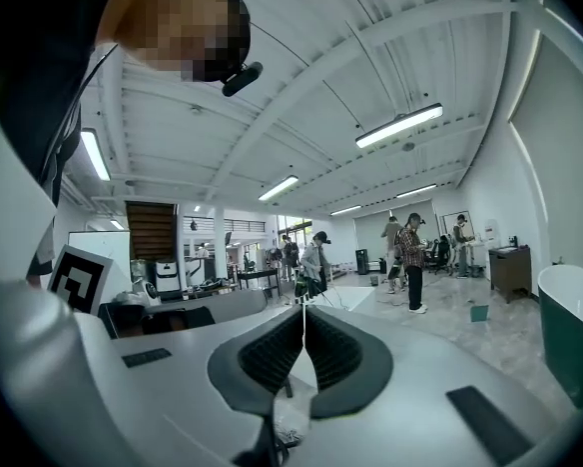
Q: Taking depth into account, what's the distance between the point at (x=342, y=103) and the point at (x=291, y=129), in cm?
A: 77.4 cm
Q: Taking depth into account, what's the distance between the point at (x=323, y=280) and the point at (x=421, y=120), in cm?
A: 259.1 cm
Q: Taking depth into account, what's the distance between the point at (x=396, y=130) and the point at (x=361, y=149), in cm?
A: 95.5 cm
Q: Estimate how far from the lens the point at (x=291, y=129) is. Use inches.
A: 73.3 in
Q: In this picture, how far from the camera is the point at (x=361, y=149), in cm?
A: 232.0 cm
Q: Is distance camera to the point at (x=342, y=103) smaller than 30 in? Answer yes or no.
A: No
